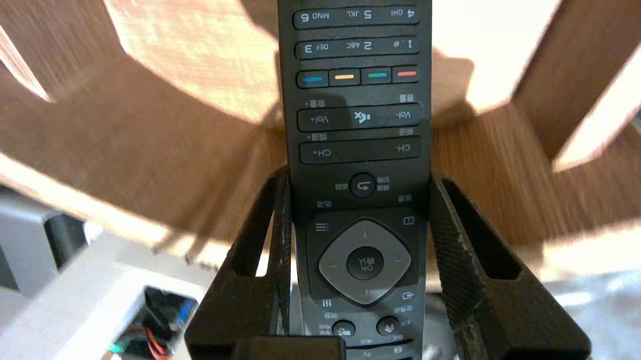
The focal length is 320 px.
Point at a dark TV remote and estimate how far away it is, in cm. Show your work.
Location: (354, 43)
Edges: (291, 180), (428, 180)
Apparent size = 428 - 291 = 137 px
True size ≈ 4.4 cm
Distance from the camera = focal length · true size / apparent size = 320 · 4.4 / 137 = 10.3 cm
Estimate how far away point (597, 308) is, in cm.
37.7
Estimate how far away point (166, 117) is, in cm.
20.7
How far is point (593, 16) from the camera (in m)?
0.128
